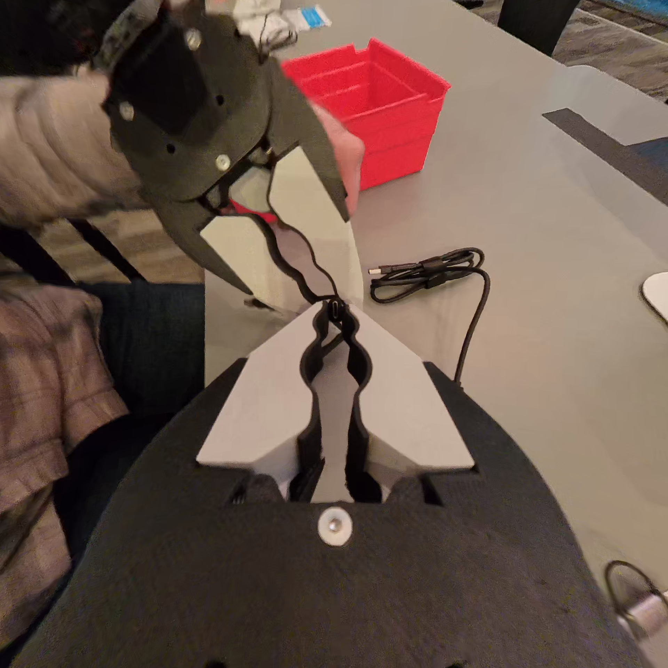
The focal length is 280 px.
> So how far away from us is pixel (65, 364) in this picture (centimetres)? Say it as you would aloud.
twenty-nine centimetres
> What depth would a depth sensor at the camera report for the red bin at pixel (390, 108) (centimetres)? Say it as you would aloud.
thirty-two centimetres
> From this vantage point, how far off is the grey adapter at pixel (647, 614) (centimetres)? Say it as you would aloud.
seventeen centimetres
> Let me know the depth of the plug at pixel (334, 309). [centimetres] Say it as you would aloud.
fourteen centimetres
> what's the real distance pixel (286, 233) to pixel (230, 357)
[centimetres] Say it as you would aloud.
nineteen centimetres
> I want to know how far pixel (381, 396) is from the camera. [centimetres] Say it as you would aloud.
eight centimetres
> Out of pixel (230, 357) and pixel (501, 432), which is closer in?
pixel (501, 432)
